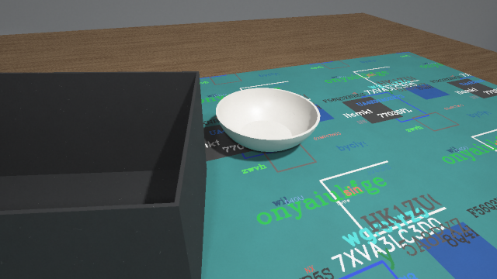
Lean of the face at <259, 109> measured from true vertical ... 44 deg
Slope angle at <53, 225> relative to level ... 90 deg
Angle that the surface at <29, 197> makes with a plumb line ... 90 deg
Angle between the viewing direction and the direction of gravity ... 55 deg
